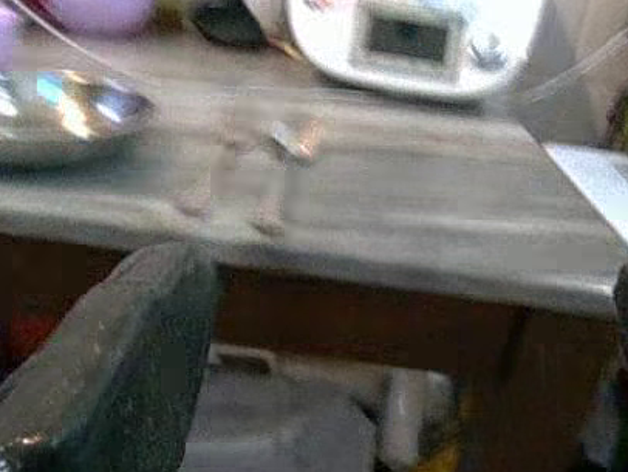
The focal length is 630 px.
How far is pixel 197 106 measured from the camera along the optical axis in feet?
1.94

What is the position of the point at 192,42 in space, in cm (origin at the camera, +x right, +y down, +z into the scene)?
(-16.9, -27.1, 90.8)

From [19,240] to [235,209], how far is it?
0.12 metres

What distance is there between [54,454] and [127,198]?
0.34m

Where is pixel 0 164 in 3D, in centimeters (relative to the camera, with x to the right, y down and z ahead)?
(-18.5, -4.2, 38.7)

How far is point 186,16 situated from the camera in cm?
93.3

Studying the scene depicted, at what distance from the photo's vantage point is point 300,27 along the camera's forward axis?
0.72 metres

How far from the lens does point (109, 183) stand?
396mm

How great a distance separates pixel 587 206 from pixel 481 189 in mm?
81

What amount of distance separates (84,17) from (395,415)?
2.217 feet

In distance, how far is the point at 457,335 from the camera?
388 millimetres

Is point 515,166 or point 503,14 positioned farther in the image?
point 503,14

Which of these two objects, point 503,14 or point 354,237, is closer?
point 354,237

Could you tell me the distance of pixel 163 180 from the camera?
16.19 inches

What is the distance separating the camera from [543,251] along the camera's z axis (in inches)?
14.94

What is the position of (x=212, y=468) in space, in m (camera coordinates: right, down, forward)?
(-0.131, 0.302, 0.815)

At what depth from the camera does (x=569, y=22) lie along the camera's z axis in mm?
969

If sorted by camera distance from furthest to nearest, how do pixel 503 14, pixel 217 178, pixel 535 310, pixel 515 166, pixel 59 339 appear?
pixel 503 14, pixel 515 166, pixel 217 178, pixel 535 310, pixel 59 339

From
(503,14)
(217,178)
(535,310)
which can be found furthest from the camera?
(503,14)

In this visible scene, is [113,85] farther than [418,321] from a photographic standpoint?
Yes

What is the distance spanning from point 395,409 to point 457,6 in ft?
1.82

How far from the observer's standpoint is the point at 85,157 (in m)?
0.40

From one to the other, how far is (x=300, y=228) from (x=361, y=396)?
63.4 centimetres
